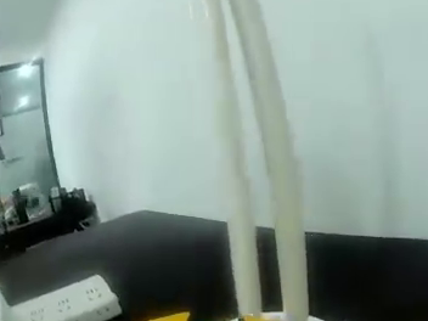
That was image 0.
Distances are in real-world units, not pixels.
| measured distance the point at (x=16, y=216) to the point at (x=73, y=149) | 61 cm |
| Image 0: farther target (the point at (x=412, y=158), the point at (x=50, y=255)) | the point at (x=50, y=255) |
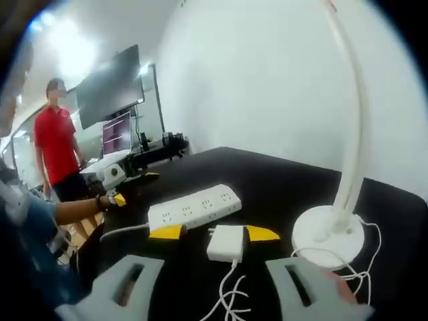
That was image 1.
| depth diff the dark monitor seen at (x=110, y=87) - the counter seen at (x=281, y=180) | 18 cm |
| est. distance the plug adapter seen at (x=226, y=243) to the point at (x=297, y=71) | 58 cm |
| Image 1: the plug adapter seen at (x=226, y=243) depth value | 19 cm |
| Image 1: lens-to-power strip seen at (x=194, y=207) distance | 28 cm |
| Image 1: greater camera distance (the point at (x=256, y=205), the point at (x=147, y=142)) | the point at (x=147, y=142) |
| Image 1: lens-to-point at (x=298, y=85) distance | 41 cm |
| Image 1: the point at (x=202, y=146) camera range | 128 cm |
